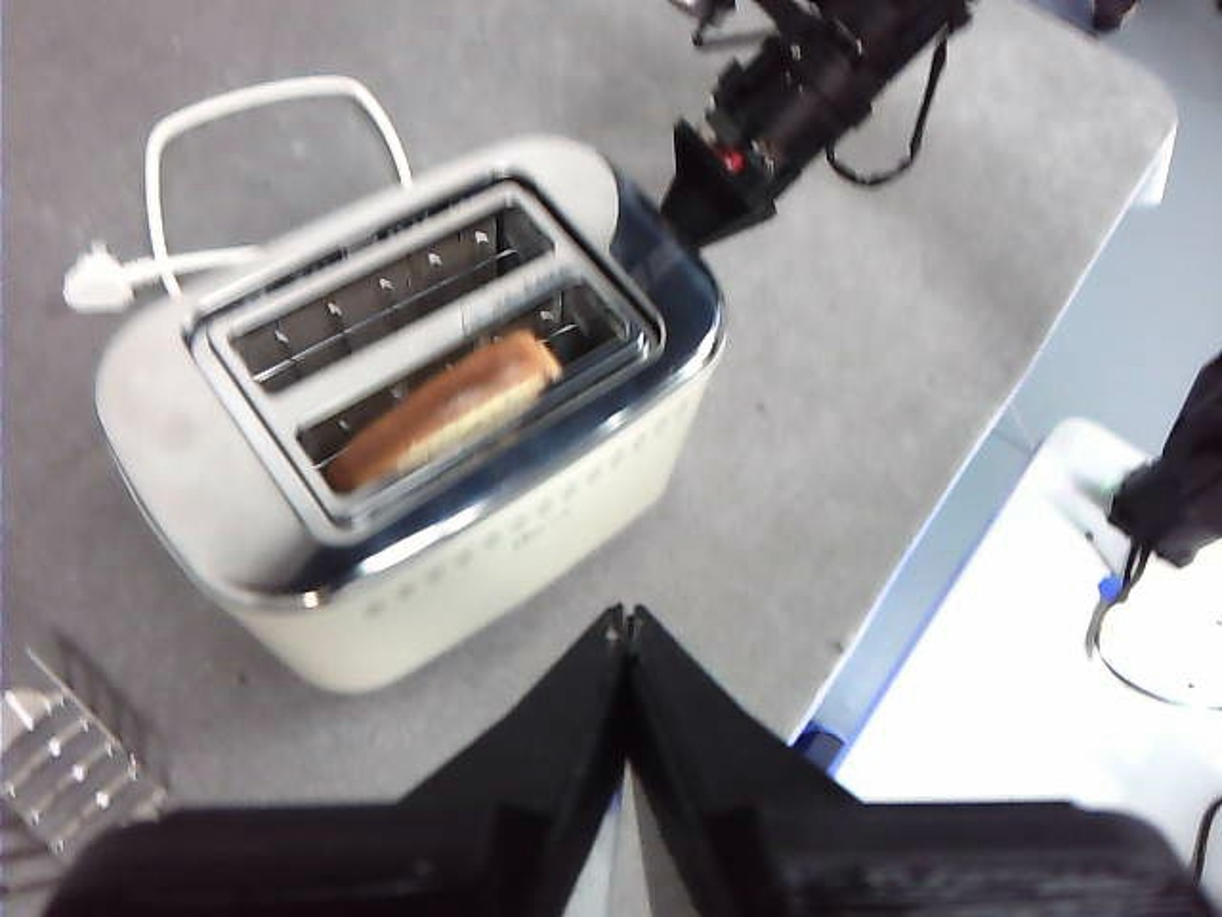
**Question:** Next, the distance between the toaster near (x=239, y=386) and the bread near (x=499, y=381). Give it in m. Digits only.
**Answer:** 0.102

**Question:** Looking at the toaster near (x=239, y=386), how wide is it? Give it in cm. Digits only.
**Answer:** 24.3

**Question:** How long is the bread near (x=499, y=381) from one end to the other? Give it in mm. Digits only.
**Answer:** 96

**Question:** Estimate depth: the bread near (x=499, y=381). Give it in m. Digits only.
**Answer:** 0.327

